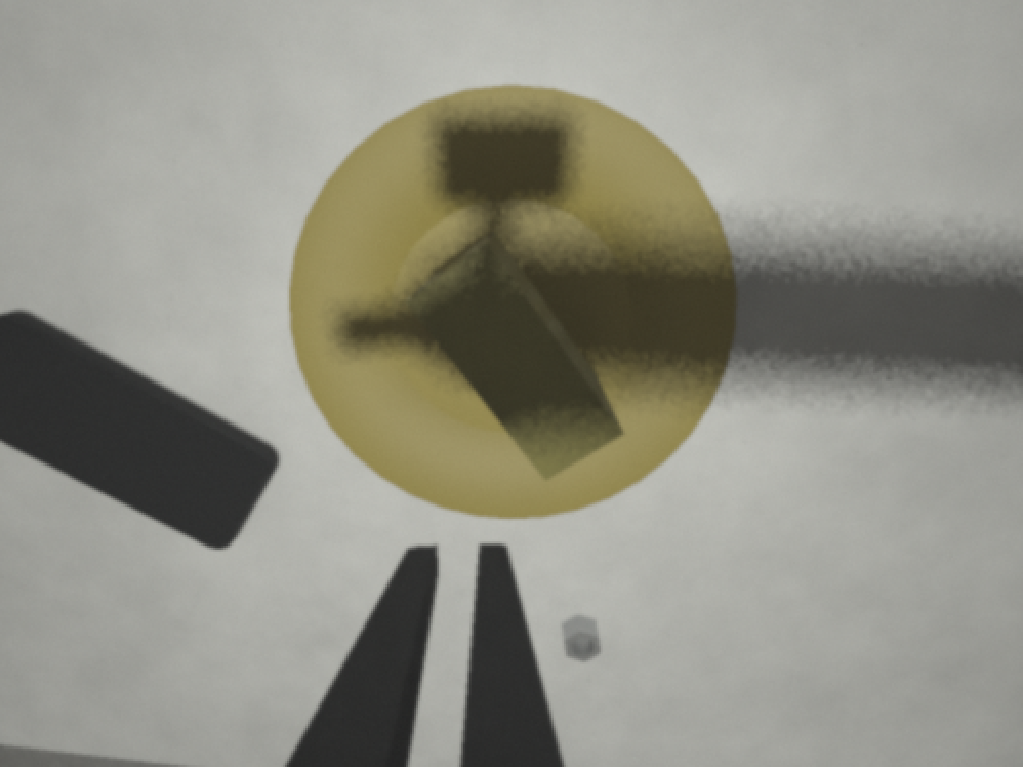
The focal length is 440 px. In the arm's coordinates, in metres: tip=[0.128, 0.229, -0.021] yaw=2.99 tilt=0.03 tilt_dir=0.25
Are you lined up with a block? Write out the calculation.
Block: pixel (517, 357)
Going straight down, the gripper lands at: (487, 380)
Gap right in the picture ≈ 0.011 m
Gap up in the picture ≈ 0.008 m
Picture right, in the arm's axes = (cos(yaw), sin(yaw)) = (cos(2.99), sin(2.99)) = (-0.989, 0.151)
Picture up, in the arm's axes = (-sin(yaw), cos(yaw)) = (-0.151, -0.989)
Move = gap right × picture right + gap up × picture up = 0.011 × (-0.989, 0.151) + 0.008 × (-0.151, -0.989) = (-0.012, -0.006) m
Target = tip + move = (0.128, 0.229) + (-0.012, -0.006) = (0.116, 0.223) m
Distance to move = √((-0.012)² + (-0.006)²) = 0.013 m
Lined up (within 0.02 m)? 0.013 < 0.02, so yes
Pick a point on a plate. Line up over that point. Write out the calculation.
Plate: pixel (573, 240)
Going straight down, the gripper lands at: (487, 380)
Gap right in the picture ≈ 0.036 m
Gap up in the picture ≈ 0.042 m
Picture right, in the arm's axes = (cos(yaw), sin(yaw)) = (cos(2.99), sin(2.99)) = (-0.989, 0.151)
Picture up, in the arm's axes = (-sin(yaw), cos(yaw)) = (-0.151, -0.989)
Move = gap right × picture right + gap up × picture up = 0.036 × (-0.989, 0.151) + 0.042 × (-0.151, -0.989) = (-0.042, -0.036) m
Target = tip + move = (0.128, 0.229) + (-0.042, -0.036) = (0.086, 0.193) m
Distance to move = √((-0.042)² + (-0.036)²) = 0.055 m
Already lined up (within 0.02 m)? 0.055 ≥ 0.02, so no
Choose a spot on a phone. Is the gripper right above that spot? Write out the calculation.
Phone: pixel (115, 431)
Going straight down, the gripper lands at: (487, 380)
Gap right in the picture ≈ -0.189 m
Gap up in the picture ≈ -0.043 m
Picture right, in the arm's axes = (cos(yaw), sin(yaw)) = (cos(2.99), sin(2.99)) = (-0.989, 0.151)
Picture up, in the arm's axes = (-sin(yaw), cos(yaw)) = (-0.151, -0.989)
Move = gap right × picture right + gap up × picture up = -0.189 × (-0.989, 0.151) + (-0.043) × (-0.151, -0.989) = (0.193, 0.014) m
Target = tip + move = (0.128, 0.229) + (0.193, 0.014) = (0.321, 0.243) m
Distance to move = √(0.193² + 0.014²) = 0.194 m
Lined up (within 0.02 m)? 0.194 ≥ 0.02, so no
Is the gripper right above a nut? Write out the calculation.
Nut: pixel (581, 647)
Going straight down, the gripper lands at: (487, 380)
Gap right in the picture ≈ 0.041 m
Gap up in the picture ≈ -0.184 m
Picture right, in the arm's axes = (cos(yaw), sin(yaw)) = (cos(2.99), sin(2.99)) = (-0.989, 0.151)
Picture up, in the arm's axes = (-sin(yaw), cos(yaw)) = (-0.151, -0.989)
Move = gap right × picture right + gap up × picture up = 0.041 × (-0.989, 0.151) + (-0.184) × (-0.151, -0.989) = (-0.013, 0.188) m
Target = tip + move = (0.128, 0.229) + (-0.013, 0.188) = (0.115, 0.417) m
Distance to move = √((-0.013)² + 0.188²) = 0.188 m
Lined up (within 0.02 m)? 0.188 ≥ 0.02, so no
